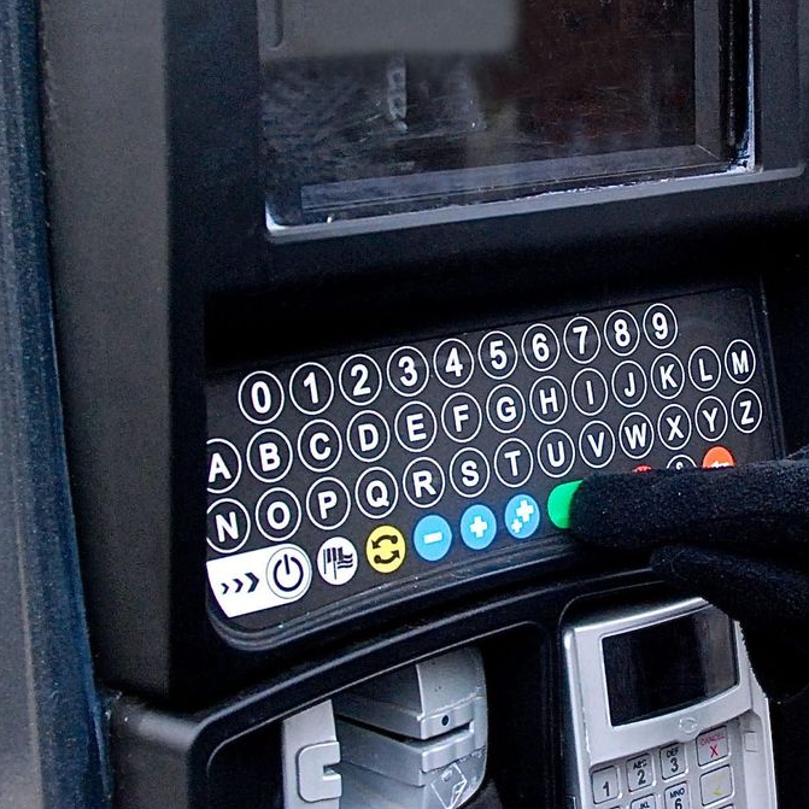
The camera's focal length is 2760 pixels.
Please compute the straight-line distance between the dark display screen @ (492, 1) and the screen bezel @ (590, 163). Reply in plain English.
Answer:
Just about 7.5cm.
